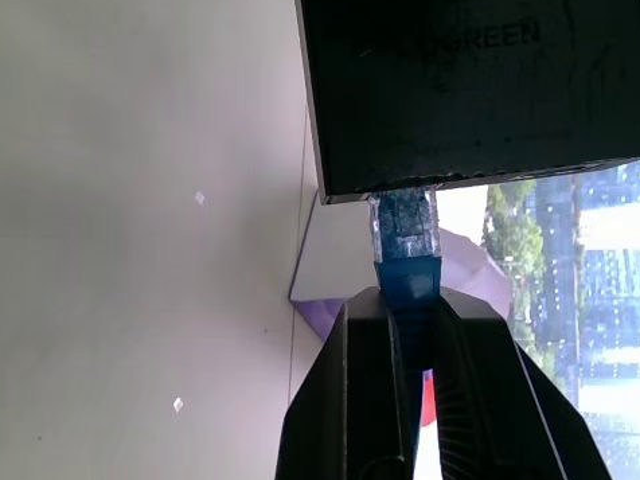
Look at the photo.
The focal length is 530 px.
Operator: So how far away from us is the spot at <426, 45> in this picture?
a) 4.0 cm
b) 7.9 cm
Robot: b) 7.9 cm
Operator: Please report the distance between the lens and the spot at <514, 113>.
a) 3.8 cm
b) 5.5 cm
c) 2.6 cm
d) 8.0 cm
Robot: d) 8.0 cm
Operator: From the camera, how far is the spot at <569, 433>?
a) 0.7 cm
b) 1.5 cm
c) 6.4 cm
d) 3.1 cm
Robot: c) 6.4 cm
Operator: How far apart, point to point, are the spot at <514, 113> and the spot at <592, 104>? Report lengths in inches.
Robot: 0.4 in
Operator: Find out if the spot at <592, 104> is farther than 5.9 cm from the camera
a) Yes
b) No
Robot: a) Yes
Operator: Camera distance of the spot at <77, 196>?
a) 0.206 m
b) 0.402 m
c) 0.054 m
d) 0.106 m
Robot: a) 0.206 m
